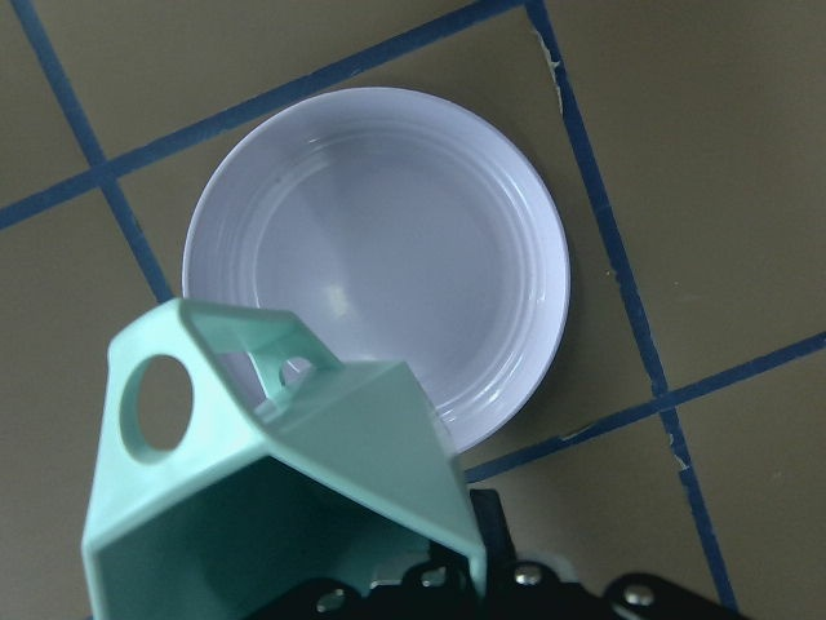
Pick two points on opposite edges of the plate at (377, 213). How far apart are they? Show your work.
Physical size ~ 19.2 cm
Opposite edges: (233, 150), (561, 335)
Size in the image = sqrt((561 - 233)**2 + (335 - 150)**2) = 377 px
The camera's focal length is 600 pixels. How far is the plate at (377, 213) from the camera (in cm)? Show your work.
Distance from the camera = focal length * physical size / size in the image = 600 * 19.2 / 377 = 30.6 cm
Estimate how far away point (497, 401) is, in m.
0.334
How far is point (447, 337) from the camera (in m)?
0.340
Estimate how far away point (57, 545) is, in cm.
36.9
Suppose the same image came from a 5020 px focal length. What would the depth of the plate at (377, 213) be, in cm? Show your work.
Distance from the camera = focal length * physical size / size in the image = 5020 * 19.2 / 377 = 255.7 cm
